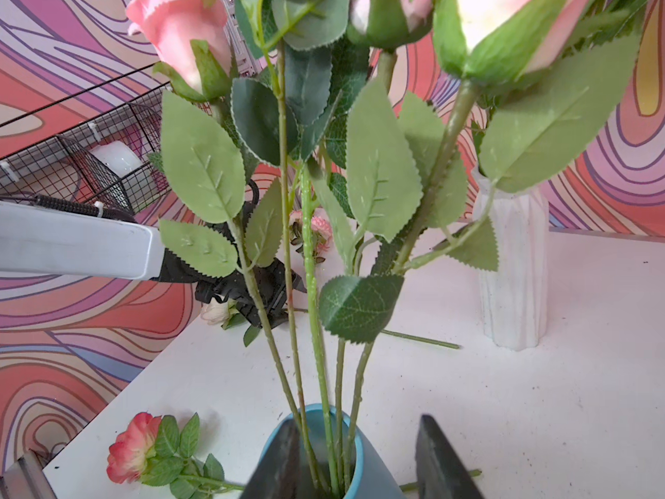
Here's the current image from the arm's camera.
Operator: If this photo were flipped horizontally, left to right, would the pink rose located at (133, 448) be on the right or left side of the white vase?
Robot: right
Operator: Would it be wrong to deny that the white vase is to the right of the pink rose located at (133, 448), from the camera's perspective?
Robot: yes
